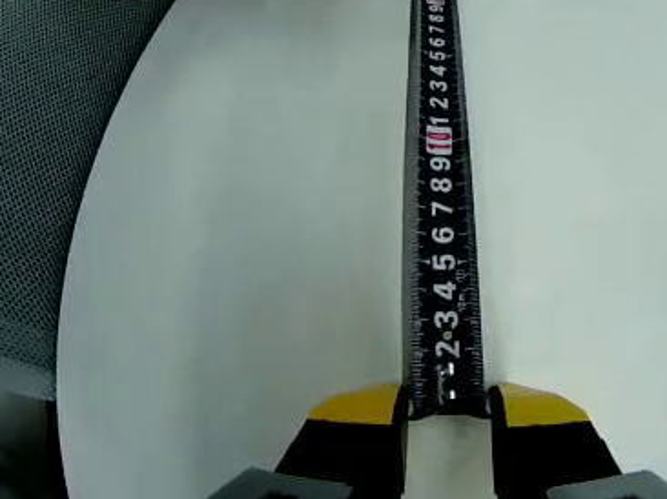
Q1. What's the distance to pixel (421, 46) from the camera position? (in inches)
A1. ~6.3 inches.

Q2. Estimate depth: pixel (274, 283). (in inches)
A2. ~6.2 inches.

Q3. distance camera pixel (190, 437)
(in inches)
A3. ~5.8 inches.

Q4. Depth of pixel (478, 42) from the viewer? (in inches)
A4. ~6.6 inches.

